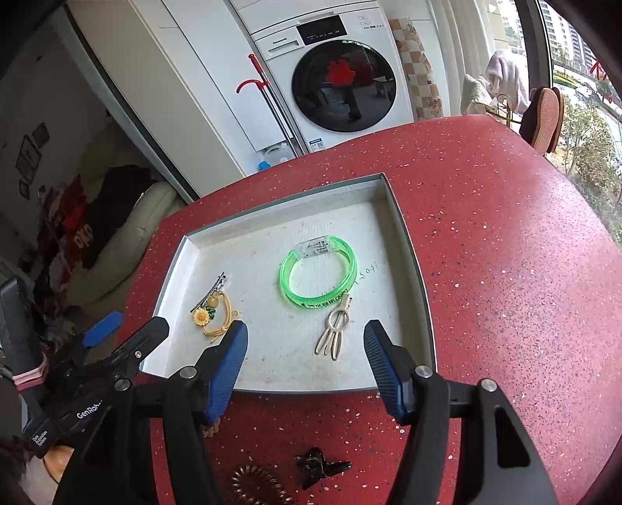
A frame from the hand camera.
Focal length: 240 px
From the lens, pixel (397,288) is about 19 cm away.
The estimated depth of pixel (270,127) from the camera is 108 cm.
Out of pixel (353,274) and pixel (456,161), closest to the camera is pixel (353,274).
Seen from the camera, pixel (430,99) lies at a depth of 90 cm.
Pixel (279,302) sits 23 cm from the camera.
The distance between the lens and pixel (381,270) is 21 cm.
